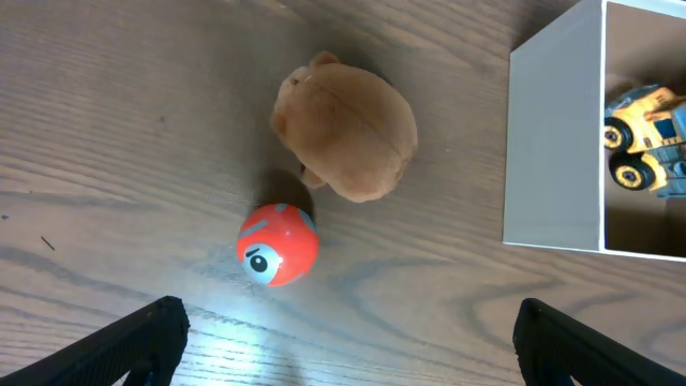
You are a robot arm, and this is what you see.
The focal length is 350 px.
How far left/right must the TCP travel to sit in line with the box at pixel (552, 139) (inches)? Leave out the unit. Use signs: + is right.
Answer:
6.4
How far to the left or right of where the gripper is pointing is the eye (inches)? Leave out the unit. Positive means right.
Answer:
-2.2
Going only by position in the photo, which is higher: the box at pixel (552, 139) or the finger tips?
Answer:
the box at pixel (552, 139)
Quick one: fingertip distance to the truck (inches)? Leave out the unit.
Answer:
13.5
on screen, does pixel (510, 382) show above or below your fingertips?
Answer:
below
